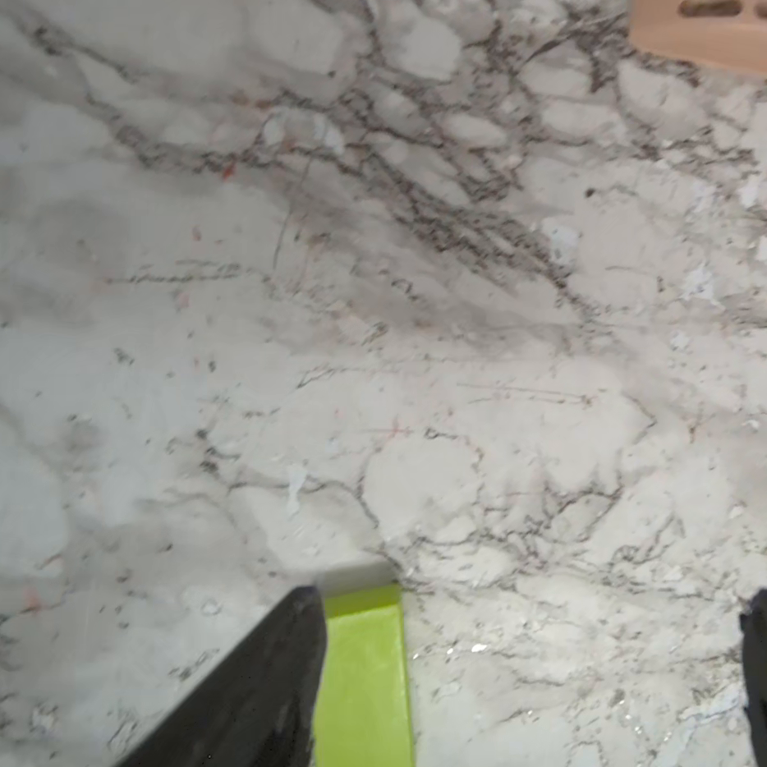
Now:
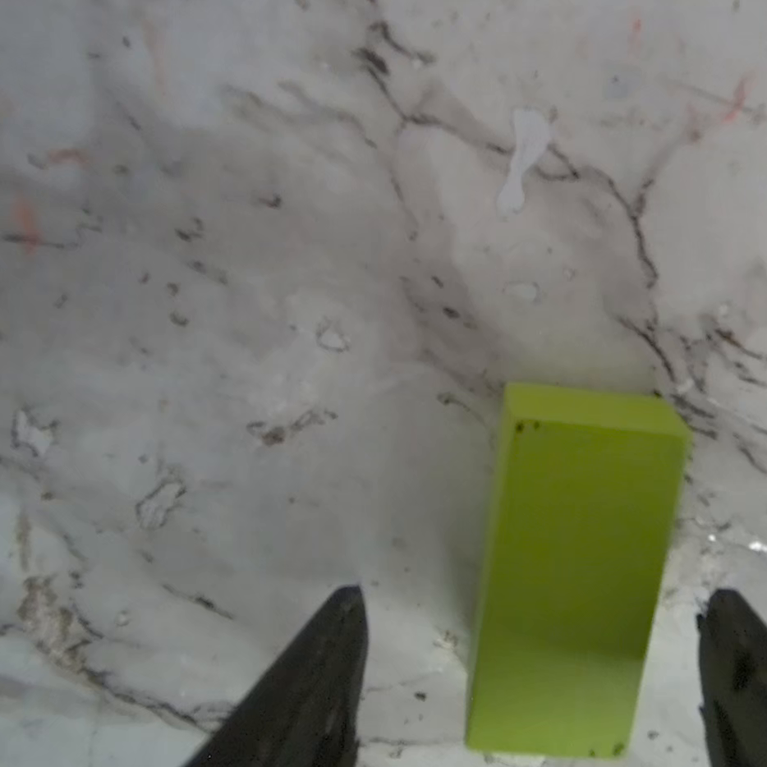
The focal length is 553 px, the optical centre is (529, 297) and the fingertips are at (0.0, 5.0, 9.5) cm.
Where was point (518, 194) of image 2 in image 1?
[296, 504]
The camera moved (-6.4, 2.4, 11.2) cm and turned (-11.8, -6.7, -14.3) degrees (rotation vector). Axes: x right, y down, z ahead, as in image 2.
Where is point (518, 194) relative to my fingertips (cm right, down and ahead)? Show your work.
Match in image 1: (296, 504)
Lens distortion: small
Corrected for the turn = (296, 504) rotated by (11.8, 6.7, 14.3) degrees = (350, 327)
Disparity in x = 350 - 518 = -168 px
Pixels from centre = 350 - 529 = -179 px
Depth = (focal length · move right - pixels from centre · move ahead) / disparity = (553 · (-6.4) - (-179) · 11.2) / (-168) = (-3539.2 - (-2004.8)) / (-168) = -1534.4 / (-168) = 9.1 cm
Right of the camera = (x - centre x) · depth / focal length = (518 - 529) · 9.1 / 553 = -0.2 cm
Down from the camera = (y - centre y) · depth / focal length = (194 - 297) · 9.1 / 553 = -1.7 cm
From the fingertips = (right, down, depth) - fingertips = (-0.2, -1.7, 9.1) - (0.0, 5.0, 9.5) = (-0.2, -6.7, -0.4) cm
Between the fingers? no
